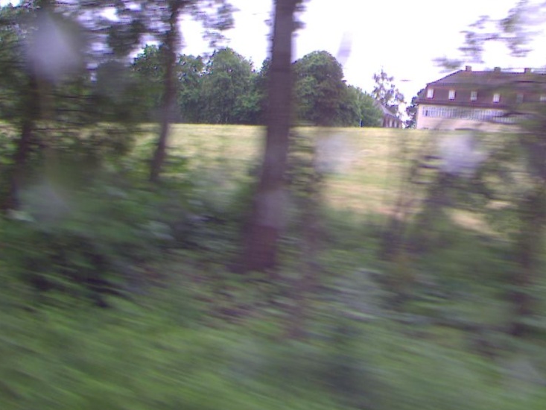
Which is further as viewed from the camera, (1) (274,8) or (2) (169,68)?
(2) (169,68)

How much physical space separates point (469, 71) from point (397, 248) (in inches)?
66.5

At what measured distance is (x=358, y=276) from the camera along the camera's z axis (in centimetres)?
591

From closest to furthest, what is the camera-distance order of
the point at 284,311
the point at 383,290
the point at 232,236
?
the point at 284,311, the point at 383,290, the point at 232,236

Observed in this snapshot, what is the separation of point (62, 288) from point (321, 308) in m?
1.69

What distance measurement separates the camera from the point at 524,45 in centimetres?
739

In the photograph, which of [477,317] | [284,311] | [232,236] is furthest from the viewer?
[232,236]

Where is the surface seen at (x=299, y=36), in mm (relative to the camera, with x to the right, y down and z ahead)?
(219, -1290, 5859)

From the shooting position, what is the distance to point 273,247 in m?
5.80

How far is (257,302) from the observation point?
17.7 feet

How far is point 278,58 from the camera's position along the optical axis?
18.7ft

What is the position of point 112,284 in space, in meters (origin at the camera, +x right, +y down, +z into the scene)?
(-0.96, 0.47, 4.71)

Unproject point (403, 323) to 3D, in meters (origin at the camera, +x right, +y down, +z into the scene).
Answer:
(0.84, 0.74, 4.67)

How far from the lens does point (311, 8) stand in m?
5.88

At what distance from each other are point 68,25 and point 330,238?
11.5 ft

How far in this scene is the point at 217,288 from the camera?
18.9ft

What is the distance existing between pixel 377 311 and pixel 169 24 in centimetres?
386

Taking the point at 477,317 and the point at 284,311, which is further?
the point at 284,311

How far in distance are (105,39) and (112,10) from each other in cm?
38

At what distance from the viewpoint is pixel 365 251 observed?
20.3ft

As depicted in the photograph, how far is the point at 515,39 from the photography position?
6.24 meters

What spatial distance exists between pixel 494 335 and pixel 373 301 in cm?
89

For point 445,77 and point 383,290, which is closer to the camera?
point 383,290
